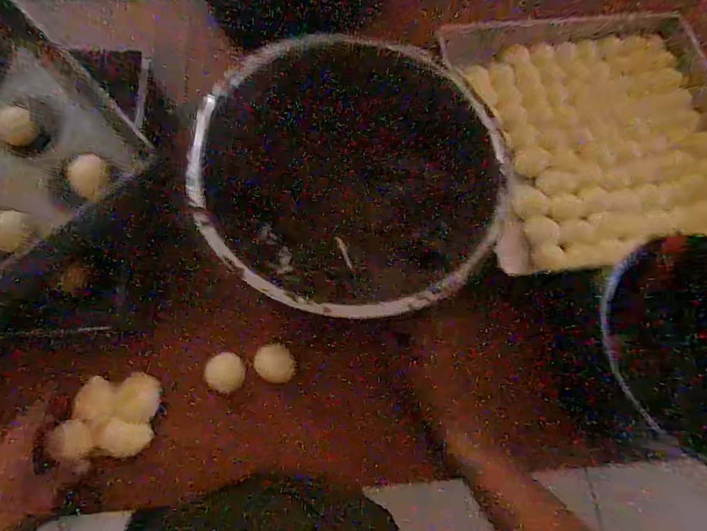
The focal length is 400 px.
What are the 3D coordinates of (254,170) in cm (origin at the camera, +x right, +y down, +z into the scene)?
(-13.3, -12.4, 51.4)

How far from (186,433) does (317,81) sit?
1.545 feet

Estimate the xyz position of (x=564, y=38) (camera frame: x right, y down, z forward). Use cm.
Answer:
(31.7, -34.7, 65.4)

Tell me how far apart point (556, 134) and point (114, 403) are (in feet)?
2.381

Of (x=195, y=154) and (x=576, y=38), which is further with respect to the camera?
(x=576, y=38)

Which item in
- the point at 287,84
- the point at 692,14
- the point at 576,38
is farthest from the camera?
the point at 576,38

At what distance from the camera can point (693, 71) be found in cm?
59.5

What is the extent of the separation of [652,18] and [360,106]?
429 mm

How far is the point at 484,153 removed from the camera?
0.497 meters

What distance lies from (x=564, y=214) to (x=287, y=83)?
0.430 m

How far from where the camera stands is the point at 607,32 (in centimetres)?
63.4

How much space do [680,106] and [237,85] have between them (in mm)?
610

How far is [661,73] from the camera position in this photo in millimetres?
619

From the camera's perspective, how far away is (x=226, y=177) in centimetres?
49.9

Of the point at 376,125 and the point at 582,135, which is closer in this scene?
the point at 376,125

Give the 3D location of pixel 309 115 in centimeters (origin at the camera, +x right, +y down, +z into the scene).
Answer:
(-6.2, -19.8, 52.6)

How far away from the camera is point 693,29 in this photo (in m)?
0.586

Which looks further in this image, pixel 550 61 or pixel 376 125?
pixel 550 61

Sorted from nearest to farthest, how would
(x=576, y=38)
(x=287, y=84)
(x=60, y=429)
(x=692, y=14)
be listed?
(x=60, y=429) → (x=287, y=84) → (x=692, y=14) → (x=576, y=38)

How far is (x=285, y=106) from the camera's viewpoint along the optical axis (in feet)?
1.686

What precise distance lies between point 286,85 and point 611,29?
0.488 m

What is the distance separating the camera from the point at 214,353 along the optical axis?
1.623 feet

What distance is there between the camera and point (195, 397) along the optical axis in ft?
1.578
